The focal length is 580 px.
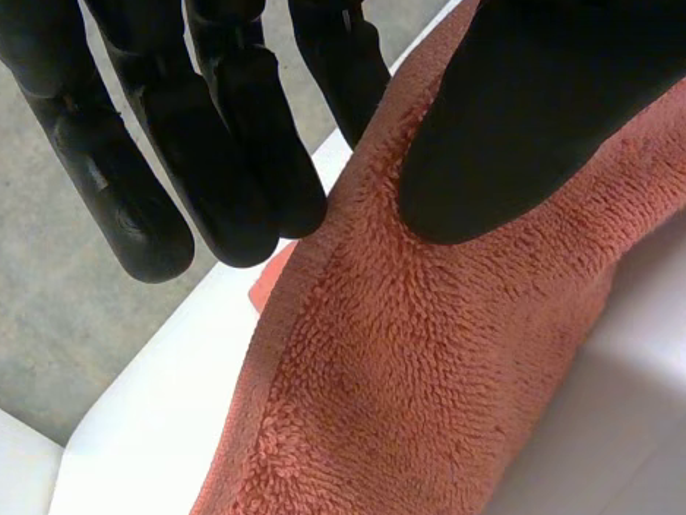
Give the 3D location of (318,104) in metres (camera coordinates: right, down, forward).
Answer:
(-0.029, -0.173, 0.656)

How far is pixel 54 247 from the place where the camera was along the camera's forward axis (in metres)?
0.592

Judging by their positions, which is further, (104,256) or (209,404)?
(104,256)

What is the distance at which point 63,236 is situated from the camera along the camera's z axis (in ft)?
1.943

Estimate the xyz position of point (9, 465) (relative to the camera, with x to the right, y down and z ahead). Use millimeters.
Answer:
(-319, 200, 523)

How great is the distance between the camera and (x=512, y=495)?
172 millimetres

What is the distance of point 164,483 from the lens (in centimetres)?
37.7

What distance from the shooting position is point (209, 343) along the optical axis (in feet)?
1.639

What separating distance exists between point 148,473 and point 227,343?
118mm

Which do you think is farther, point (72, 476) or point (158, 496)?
point (72, 476)

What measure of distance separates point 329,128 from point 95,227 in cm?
28.3

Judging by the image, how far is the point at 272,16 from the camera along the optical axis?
0.620m

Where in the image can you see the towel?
(424, 416)

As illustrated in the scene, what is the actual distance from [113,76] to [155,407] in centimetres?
33.6

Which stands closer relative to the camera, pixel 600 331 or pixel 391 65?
pixel 600 331

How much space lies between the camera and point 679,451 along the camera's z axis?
0.148 m

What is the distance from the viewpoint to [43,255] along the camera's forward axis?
23.19 inches

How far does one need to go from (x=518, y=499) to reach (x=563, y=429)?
0.082ft
